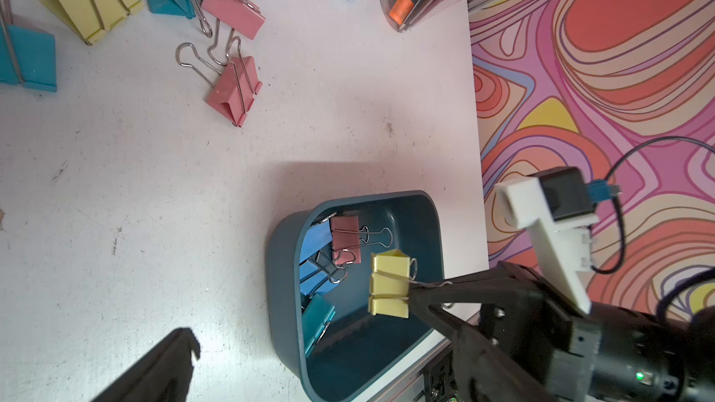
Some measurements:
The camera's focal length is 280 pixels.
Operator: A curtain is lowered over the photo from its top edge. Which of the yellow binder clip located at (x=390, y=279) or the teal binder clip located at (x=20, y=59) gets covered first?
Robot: the teal binder clip
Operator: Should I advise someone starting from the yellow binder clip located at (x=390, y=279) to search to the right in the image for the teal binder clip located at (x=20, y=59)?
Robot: no
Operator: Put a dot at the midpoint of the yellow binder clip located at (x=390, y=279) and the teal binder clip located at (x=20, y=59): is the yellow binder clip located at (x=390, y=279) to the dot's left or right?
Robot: right
